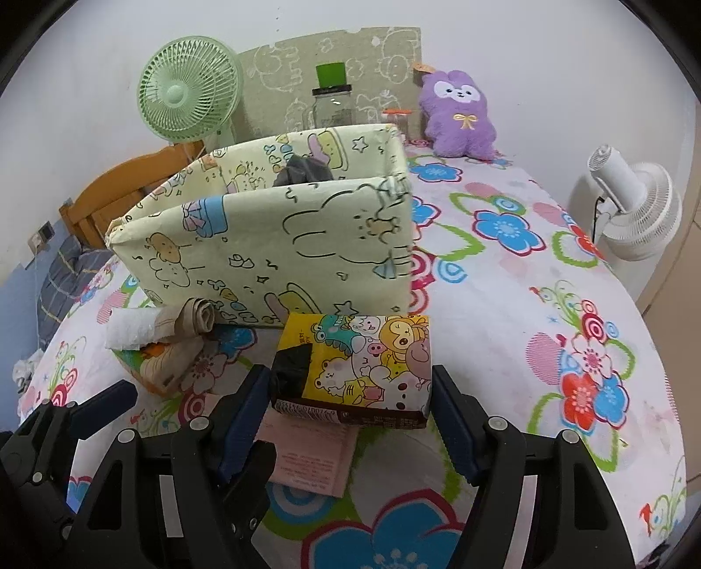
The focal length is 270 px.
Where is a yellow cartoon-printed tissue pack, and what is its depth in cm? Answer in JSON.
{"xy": [354, 367], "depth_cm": 11.2}
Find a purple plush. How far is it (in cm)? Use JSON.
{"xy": [458, 114], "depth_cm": 37.1}
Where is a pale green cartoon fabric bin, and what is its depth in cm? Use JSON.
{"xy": [280, 245], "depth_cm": 12.6}
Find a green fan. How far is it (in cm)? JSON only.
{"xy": [188, 96], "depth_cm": 29.2}
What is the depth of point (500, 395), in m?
0.129
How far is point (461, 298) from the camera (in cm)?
18.2
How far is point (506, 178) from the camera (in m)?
0.340
